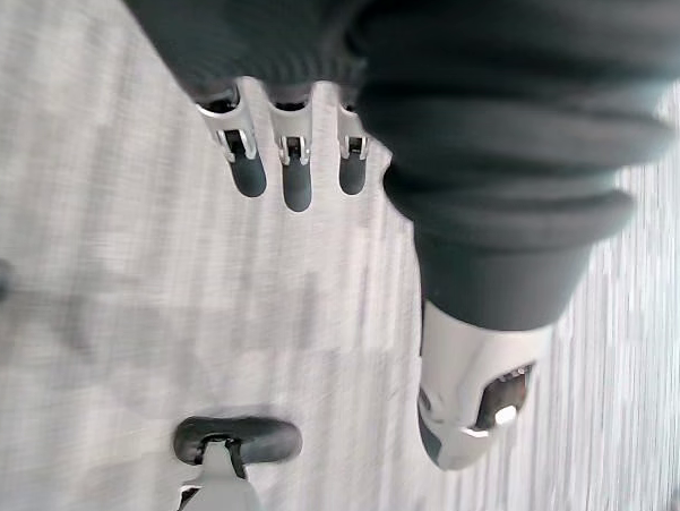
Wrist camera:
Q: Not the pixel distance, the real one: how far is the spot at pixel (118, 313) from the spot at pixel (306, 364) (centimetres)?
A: Around 30.3 centimetres.
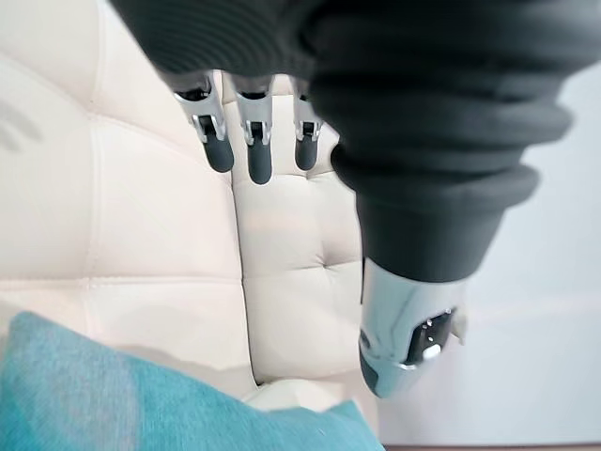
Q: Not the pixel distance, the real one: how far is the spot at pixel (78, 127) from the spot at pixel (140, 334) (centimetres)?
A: Around 21.7 centimetres.
